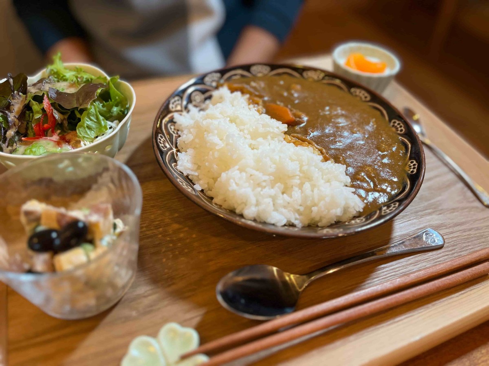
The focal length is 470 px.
What's the grasp width for the white steamed rice?
=> 8.1 cm
Determine the length of the white ceramic bowl @ (x=362, y=75).
=> 7.6 cm
checking depth order, the white ceramic bowl @ (x=362, y=75) or the white steamed rice nearer the camera?
=> the white steamed rice
how long is the white steamed rice
=> 16.8 cm
Along its longest axis, how long is the silver spoon @ (x=288, y=287)?
=> 16.2 cm
Checking: how far is the silver spoon @ (x=288, y=287) from my camera right now?
=> 33.5 cm
